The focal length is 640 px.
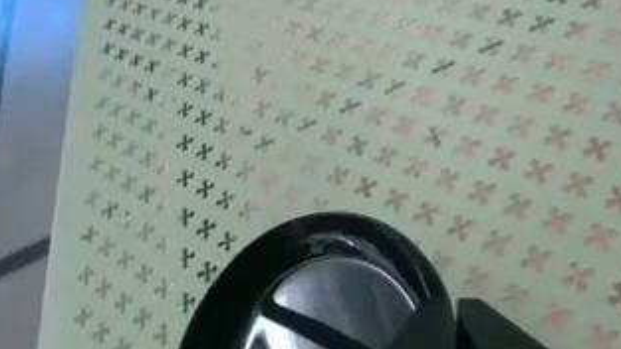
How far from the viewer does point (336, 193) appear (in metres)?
0.196

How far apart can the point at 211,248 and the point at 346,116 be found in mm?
60

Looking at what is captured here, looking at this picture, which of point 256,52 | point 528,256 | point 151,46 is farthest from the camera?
point 151,46

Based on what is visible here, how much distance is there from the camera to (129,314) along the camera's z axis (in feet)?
0.695

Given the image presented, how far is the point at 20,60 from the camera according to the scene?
8.830 feet

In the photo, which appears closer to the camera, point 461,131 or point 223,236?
point 461,131

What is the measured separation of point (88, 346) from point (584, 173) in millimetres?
161

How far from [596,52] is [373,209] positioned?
3.02 inches

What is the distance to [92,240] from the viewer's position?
0.239 meters

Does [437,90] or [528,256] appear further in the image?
[437,90]

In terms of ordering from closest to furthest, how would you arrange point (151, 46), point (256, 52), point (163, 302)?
point (163, 302) → point (256, 52) → point (151, 46)

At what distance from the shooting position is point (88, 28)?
0.315 metres

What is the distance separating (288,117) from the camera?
22.3cm

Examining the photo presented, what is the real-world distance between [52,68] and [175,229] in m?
2.511

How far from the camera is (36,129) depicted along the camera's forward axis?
2367 mm

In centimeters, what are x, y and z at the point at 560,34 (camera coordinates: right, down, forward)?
(7.3, -4.1, 18.3)

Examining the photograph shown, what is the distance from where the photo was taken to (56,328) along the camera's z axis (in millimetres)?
224

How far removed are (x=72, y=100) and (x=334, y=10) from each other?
0.404 ft

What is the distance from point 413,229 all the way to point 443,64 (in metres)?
0.057

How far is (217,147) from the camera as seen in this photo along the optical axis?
23.2 cm

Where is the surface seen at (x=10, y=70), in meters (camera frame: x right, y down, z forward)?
(-1.142, -0.396, 2.680)

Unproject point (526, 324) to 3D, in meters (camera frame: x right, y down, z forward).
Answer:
(0.051, 0.036, 0.146)

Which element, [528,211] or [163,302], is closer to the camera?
[528,211]
